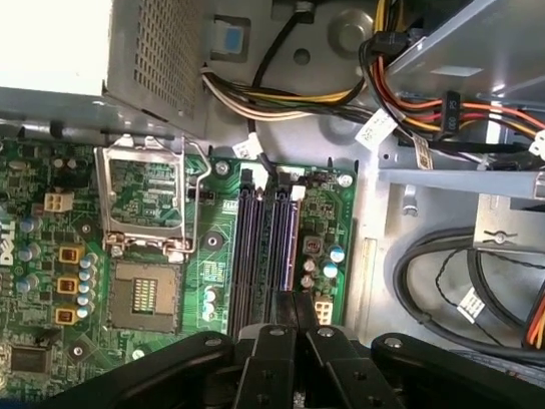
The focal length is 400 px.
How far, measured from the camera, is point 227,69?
0.761ft

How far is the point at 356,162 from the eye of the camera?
238mm

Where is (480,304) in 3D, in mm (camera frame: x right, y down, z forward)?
(131, 63, 251)

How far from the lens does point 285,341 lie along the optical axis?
11.6cm

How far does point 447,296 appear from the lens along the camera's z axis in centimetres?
25.5

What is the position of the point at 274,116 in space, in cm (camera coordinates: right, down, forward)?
(0.1, -5.1, 22.7)

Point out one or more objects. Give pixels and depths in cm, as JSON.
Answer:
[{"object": "square metal-framed processor socket", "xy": [149, 202], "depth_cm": 23.0}, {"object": "green motherboard", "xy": [35, 283], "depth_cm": 22.9}]

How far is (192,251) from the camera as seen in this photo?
0.750 feet

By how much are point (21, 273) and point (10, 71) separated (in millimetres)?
186

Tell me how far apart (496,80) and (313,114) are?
96 millimetres

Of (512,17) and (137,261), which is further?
(137,261)

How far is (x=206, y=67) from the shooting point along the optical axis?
21.0cm

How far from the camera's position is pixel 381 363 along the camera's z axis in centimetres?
11.0

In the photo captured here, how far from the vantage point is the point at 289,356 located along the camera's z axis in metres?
0.103

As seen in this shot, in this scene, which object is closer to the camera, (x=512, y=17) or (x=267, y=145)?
(x=512, y=17)

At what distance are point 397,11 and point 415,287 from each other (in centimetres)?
16.3

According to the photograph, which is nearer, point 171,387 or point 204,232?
point 171,387
